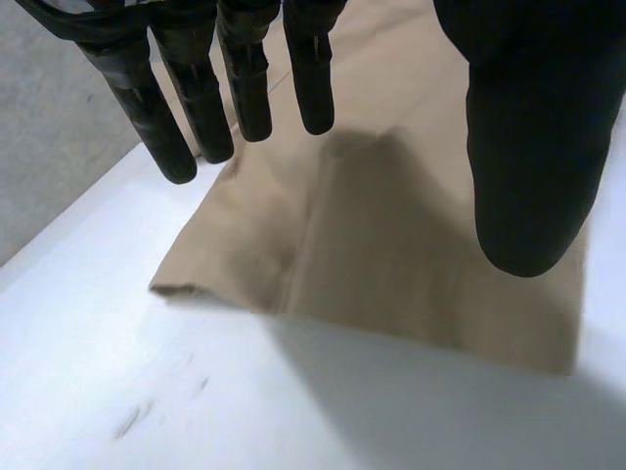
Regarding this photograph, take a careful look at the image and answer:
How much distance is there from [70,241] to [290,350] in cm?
45.3

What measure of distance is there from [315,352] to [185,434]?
0.07 m

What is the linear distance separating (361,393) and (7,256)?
724 millimetres

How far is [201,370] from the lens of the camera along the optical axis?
207 millimetres

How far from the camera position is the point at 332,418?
156mm

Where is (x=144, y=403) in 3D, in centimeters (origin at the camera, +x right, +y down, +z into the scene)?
(-9.5, 9.3, 21.4)

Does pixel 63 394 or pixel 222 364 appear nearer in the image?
pixel 222 364

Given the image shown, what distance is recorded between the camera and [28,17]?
1.814ft

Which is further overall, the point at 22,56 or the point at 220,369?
the point at 22,56

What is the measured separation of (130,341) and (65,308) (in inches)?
5.98

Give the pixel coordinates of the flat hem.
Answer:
(225, 294)

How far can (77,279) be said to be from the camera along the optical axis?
40.1 centimetres

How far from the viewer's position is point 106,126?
2.127 feet

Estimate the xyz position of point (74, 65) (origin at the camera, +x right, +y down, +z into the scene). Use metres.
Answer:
(-0.376, -0.272, 0.598)

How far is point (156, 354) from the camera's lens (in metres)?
0.24

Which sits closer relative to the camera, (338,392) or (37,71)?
(338,392)

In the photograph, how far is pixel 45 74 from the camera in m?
0.58

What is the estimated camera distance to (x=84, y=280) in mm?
389
